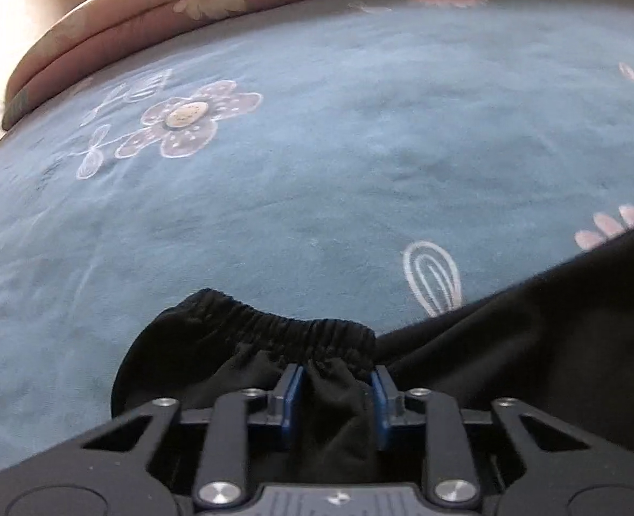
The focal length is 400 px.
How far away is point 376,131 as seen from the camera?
267 mm

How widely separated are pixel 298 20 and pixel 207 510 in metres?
0.558

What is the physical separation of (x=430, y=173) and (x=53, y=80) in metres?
0.748

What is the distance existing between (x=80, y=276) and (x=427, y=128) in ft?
0.822

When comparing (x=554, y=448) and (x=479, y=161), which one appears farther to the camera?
(x=479, y=161)

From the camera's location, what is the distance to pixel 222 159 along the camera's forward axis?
0.280 meters

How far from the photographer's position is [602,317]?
13.4 cm

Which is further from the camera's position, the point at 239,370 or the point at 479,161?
the point at 479,161

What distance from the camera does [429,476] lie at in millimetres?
64

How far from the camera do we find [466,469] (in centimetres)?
6.5

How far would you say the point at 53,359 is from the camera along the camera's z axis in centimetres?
19.4

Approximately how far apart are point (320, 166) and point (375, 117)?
65mm

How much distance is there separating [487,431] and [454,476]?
28 millimetres

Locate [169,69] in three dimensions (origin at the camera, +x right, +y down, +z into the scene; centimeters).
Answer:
(-19.2, -24.7, 46.2)

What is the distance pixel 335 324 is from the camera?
152 millimetres

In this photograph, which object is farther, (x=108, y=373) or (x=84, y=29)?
(x=84, y=29)

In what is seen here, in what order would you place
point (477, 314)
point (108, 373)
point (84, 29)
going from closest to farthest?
point (477, 314), point (108, 373), point (84, 29)

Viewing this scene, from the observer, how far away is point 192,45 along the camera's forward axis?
0.516 m

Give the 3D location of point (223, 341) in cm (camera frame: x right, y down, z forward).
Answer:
(-3.7, 3.3, 15.5)

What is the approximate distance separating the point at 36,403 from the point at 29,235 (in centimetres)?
17.3

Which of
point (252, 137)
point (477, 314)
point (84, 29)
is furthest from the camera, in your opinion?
point (84, 29)

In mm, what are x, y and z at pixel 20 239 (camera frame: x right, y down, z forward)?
(-261, -22, 287)

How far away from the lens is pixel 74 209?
290 mm
